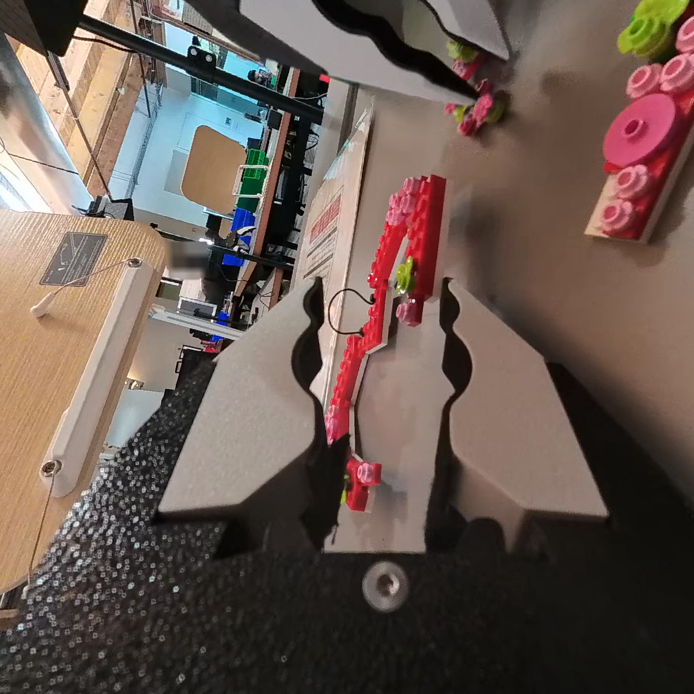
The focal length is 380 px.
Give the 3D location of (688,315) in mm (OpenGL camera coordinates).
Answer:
(73, 7, -74)

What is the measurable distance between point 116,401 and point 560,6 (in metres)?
0.39

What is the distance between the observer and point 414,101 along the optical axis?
0.24m

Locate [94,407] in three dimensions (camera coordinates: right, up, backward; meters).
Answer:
(-0.196, -0.045, -0.330)

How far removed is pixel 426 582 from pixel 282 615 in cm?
1.8

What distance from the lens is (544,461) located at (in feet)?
0.23

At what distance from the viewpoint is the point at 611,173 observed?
0.297 ft

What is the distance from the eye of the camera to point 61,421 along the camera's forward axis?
314 mm

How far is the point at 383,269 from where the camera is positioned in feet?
0.65

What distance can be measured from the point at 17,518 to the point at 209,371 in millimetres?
306

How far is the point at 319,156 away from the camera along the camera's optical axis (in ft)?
1.79

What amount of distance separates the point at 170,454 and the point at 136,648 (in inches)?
1.24

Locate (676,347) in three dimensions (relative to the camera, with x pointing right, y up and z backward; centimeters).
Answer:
(7.1, 0.0, -7.6)

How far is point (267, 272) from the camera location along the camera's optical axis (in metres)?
1.94

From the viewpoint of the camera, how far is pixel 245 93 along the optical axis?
1.866ft

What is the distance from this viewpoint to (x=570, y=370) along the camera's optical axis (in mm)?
100
